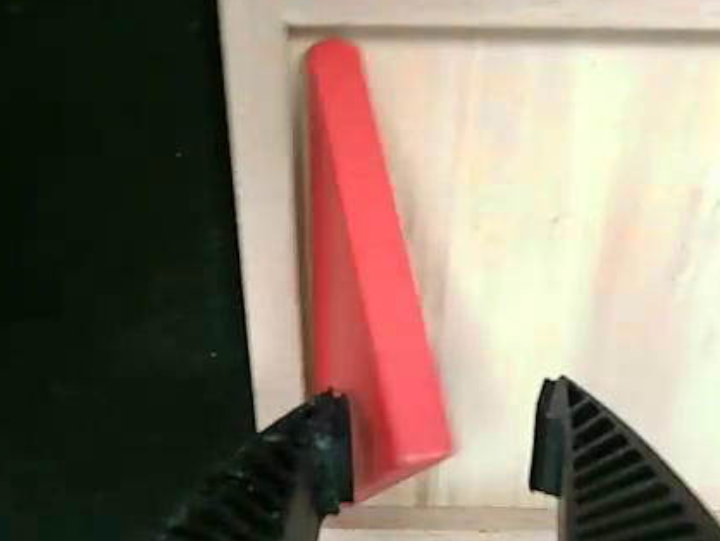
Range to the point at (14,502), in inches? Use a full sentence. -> The point at (14,502) sits 7 inches from the camera.
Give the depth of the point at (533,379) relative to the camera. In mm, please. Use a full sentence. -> Relative to the camera, the point at (533,379) sits at a depth of 161 millimeters.
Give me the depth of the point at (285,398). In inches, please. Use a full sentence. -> The distance from the camera to the point at (285,398) is 6 inches.
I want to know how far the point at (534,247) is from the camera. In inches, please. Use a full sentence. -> The distance from the camera to the point at (534,247) is 6 inches.
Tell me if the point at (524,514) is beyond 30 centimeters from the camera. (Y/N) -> N
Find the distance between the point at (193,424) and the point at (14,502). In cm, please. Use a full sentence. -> Between the point at (193,424) and the point at (14,502), the distance is 5 centimeters.
